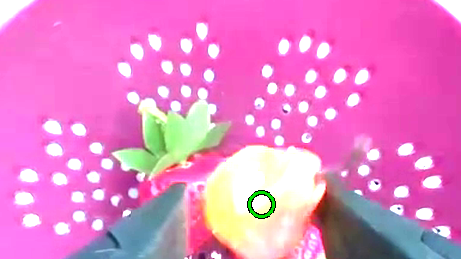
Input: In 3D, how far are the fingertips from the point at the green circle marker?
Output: 0.5cm
